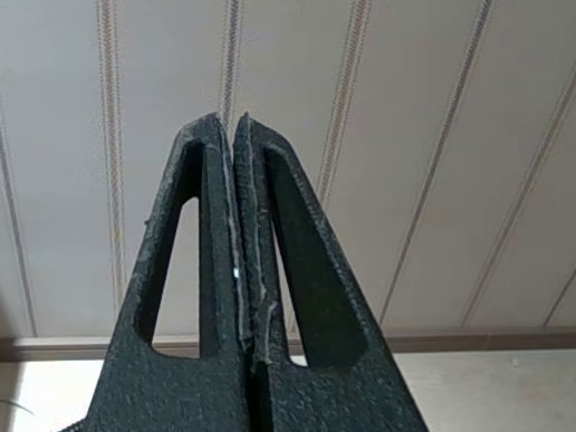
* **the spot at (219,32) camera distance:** 20.0 in.
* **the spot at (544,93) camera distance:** 22.1 in.
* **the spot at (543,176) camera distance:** 24.6 in.
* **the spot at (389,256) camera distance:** 27.2 in.
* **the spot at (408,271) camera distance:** 27.9 in.
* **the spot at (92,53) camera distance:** 20.3 in.
